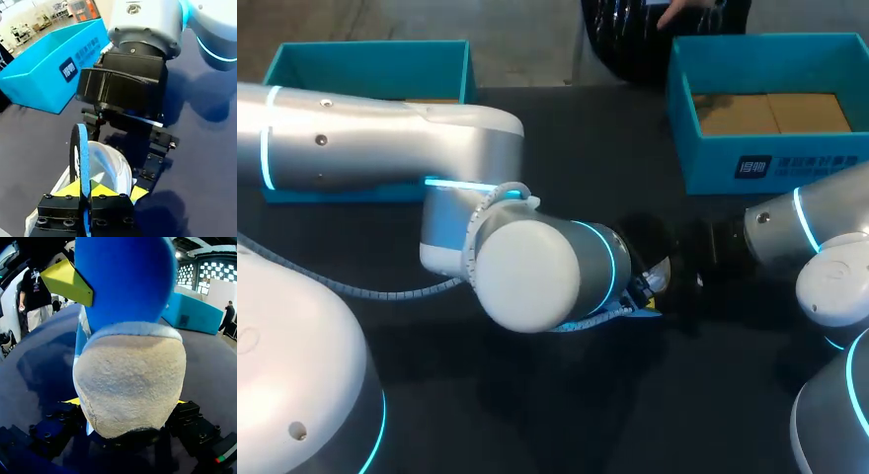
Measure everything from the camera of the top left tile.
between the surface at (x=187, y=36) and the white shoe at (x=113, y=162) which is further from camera surface at (x=187, y=36)
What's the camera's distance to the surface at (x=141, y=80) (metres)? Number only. 0.105
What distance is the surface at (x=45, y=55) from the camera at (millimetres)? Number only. 571
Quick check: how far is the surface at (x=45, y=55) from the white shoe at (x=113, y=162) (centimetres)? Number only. 63.4
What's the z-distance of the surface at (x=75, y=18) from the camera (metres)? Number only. 3.341
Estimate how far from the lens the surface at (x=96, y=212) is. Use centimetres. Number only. 7.2
